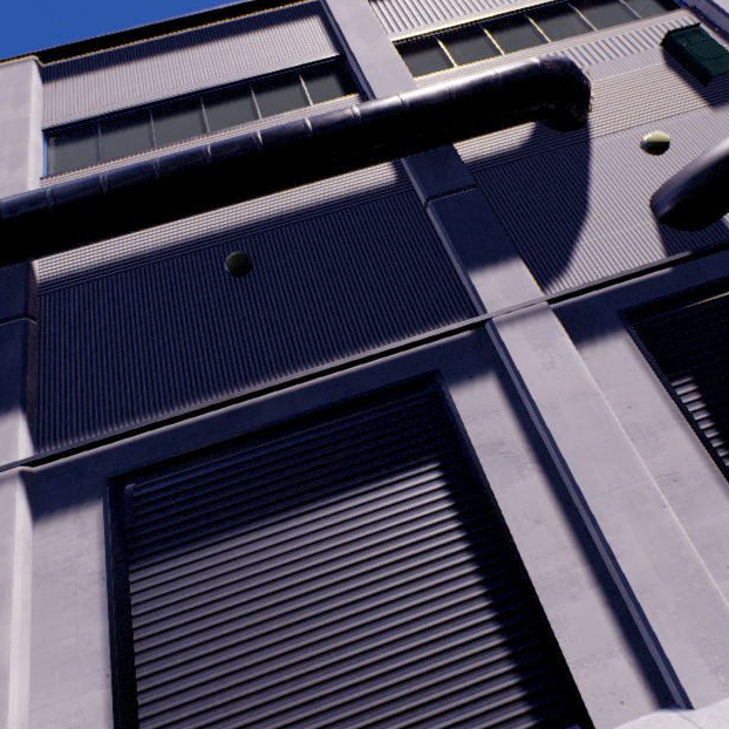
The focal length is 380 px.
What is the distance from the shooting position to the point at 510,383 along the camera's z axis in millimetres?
5558

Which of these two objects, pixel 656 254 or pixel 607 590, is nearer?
pixel 607 590

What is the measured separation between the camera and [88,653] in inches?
177

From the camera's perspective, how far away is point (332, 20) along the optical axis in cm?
897

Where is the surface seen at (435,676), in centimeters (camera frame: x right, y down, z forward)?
(85, 376, 453)

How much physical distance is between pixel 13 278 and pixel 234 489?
17.7ft

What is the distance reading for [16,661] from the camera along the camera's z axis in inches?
171

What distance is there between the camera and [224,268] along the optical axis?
6541mm

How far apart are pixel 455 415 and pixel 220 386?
3.54 m

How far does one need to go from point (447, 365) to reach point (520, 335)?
116 cm

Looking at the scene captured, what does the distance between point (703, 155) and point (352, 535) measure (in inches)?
316

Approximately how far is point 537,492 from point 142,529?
5470 mm

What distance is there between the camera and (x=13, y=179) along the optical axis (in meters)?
7.29

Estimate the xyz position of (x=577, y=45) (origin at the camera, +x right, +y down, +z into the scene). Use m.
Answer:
(4.75, -7.13, 8.43)

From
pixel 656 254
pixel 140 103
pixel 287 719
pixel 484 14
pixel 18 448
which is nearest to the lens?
pixel 287 719

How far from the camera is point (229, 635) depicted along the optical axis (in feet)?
15.6

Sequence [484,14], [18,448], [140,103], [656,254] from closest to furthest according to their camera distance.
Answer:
[18,448] < [656,254] < [140,103] < [484,14]

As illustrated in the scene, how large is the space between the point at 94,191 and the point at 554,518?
8.22 meters

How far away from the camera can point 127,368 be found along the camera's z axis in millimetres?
5895

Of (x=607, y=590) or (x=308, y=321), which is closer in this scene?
(x=607, y=590)

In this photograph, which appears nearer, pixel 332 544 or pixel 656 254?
pixel 332 544

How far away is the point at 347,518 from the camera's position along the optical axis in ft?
17.1

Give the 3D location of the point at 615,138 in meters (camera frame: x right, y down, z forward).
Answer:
(4.86, -4.36, 7.31)
